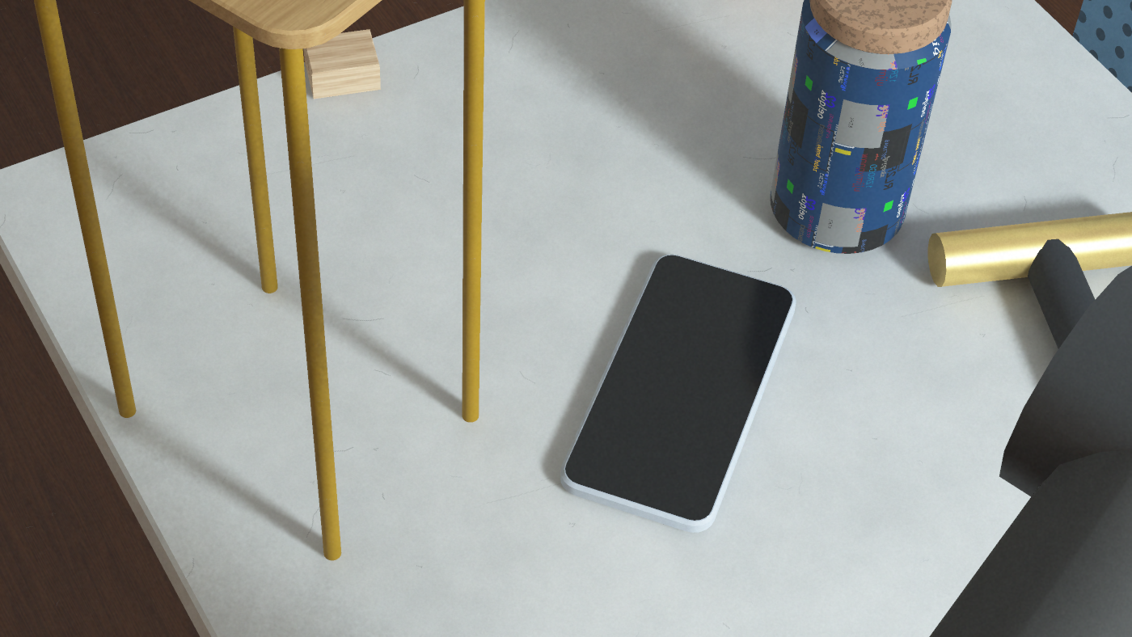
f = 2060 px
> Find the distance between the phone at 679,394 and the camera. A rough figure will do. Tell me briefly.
The camera depth at the phone at 679,394 is 955 mm.
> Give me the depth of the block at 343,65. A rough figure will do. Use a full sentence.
The block at 343,65 has a depth from the camera of 1071 mm.
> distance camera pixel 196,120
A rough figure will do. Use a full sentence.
The distance from the camera to pixel 196,120 comes out to 1067 mm.
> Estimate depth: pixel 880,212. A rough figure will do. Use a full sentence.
In this image, the depth of pixel 880,212 is roughly 999 mm.
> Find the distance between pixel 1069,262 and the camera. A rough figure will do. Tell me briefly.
The picture puts pixel 1069,262 at a depth of 995 mm.
